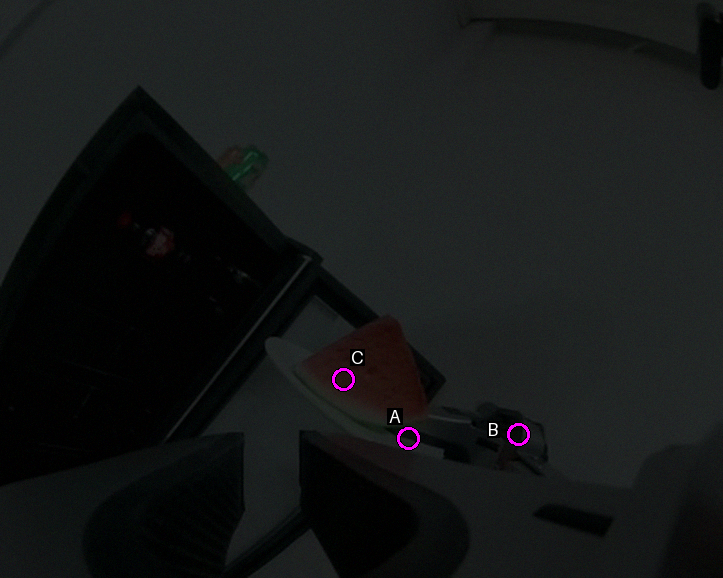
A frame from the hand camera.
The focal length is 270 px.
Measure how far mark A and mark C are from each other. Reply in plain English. Approximately 2.9 inches.
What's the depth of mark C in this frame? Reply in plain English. Depth: 6.7 inches.
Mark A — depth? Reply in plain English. Roughly 7.5 inches.
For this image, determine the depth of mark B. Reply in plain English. It's roughly 8.3 inches from the lens.
